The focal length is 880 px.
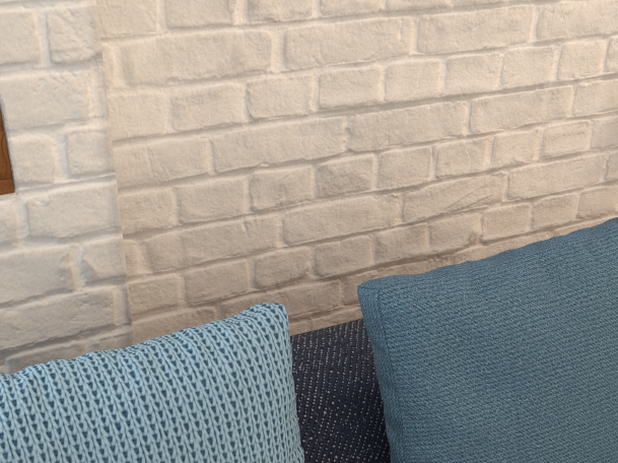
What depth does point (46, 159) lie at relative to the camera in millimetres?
1200

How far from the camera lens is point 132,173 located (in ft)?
4.76

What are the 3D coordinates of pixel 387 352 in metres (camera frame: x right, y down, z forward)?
(0.10, 0.15, 1.13)

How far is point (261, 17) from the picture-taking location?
58.6 inches

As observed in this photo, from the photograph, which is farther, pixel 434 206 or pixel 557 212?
pixel 557 212

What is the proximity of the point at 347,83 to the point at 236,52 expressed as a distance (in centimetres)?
21

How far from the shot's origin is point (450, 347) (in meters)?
1.13

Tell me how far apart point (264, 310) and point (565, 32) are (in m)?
1.01

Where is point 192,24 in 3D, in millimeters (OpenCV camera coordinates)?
(-176, -300, 1435)

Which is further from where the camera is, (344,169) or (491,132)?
(491,132)

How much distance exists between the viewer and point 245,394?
990 mm

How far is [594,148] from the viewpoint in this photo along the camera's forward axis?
1.94m

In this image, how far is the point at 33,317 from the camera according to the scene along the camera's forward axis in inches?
49.1

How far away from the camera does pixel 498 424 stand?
3.78 feet

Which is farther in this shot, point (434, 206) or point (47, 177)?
point (434, 206)

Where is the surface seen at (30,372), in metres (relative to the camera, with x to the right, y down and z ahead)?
(-0.30, 0.15, 0.95)

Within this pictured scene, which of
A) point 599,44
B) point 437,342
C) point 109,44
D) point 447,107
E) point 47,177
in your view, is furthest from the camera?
point 599,44

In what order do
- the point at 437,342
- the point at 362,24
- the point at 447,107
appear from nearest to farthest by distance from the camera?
the point at 437,342 < the point at 362,24 < the point at 447,107

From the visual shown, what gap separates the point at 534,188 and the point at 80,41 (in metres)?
1.04

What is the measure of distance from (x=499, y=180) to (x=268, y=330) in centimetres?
92

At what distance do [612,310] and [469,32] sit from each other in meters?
0.65

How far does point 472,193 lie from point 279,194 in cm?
43

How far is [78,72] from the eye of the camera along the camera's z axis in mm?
1191
